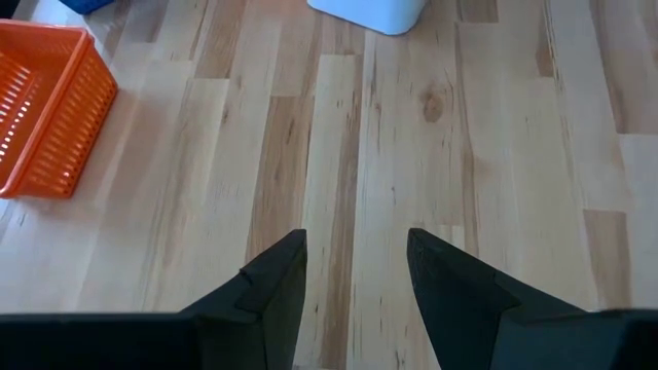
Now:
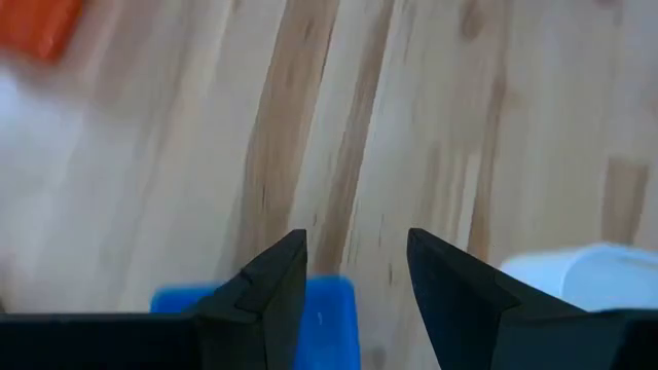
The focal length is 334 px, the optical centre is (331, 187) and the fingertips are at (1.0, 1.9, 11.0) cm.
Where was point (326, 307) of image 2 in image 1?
out of view
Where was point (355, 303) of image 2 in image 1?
out of view
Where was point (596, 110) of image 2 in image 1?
[560, 168]
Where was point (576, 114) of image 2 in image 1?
[542, 174]
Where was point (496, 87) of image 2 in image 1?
[464, 159]
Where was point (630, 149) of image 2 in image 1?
[600, 200]
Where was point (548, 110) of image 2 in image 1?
[517, 173]
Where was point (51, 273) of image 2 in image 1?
out of view
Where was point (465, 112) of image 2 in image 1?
[441, 186]
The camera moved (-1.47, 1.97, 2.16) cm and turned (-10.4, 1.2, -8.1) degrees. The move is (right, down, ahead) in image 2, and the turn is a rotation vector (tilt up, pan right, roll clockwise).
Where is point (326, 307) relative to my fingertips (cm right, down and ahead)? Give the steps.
Match in image 1: out of view, so can't triangulate
Estimated depth ~ 22.5 cm
Right of the camera = (x - centre x) * depth / focal length = (326 - 331) * 22.5 / 334 = -0.3 cm
Down from the camera = (y - centre y) * depth / focal length = (307 - 187) * 22.5 / 334 = 8.1 cm
Offset = (right, down, depth) - fingertips = (-0.3, 8.1, 22.5) - (1.0, 1.9, 11.0) = (-1.3, 6.2, 11.5) cm
Would the fingertips close on that exact spot? no
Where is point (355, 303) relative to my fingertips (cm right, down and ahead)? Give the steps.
Match in image 1: out of view, so can't triangulate
Estimated depth ~ 23.0 cm
Right of the camera = (x - centre x) * depth / focal length = (355 - 331) * 23.0 / 334 = 1.7 cm
Down from the camera = (y - centre y) * depth / focal length = (303 - 187) * 23.0 / 334 = 8.0 cm
Offset = (right, down, depth) - fingertips = (1.7, 8.0, 23.0) - (1.0, 1.9, 11.0) = (0.7, 6.1, 12.0) cm
Would the fingertips close on that exact spot? no
